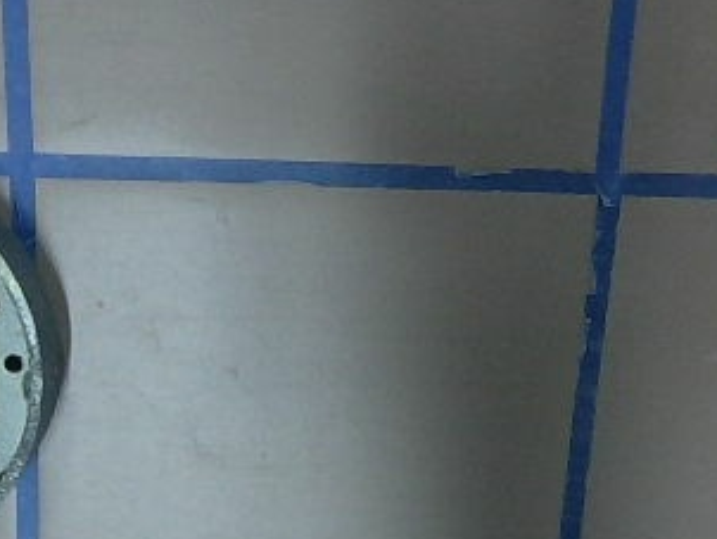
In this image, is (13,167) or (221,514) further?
(221,514)

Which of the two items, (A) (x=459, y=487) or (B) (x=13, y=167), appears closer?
(B) (x=13, y=167)

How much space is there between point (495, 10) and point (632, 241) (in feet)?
0.37

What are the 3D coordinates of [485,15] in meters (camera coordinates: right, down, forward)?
(0.051, -0.102, 0.454)

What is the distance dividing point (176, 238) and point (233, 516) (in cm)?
12.8

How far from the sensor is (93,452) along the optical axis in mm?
477

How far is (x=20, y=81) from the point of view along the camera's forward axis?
446 mm

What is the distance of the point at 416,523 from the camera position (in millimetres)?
493

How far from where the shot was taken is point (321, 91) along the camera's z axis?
17.91 inches

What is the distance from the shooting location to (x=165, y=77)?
44.9 centimetres

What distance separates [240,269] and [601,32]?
6.95 inches

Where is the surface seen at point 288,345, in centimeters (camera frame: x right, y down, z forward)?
(-3.0, 3.3, 47.3)

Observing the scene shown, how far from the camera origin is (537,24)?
45.6cm

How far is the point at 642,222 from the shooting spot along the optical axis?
47.4cm

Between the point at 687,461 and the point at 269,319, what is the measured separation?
197mm

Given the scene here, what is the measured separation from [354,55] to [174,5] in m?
0.07

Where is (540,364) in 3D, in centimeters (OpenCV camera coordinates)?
(7.9, 4.2, 48.2)

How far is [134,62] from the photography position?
44.8 centimetres

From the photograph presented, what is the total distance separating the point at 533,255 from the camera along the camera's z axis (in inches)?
18.62

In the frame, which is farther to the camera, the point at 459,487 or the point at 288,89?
the point at 459,487

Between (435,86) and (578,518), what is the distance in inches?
7.98
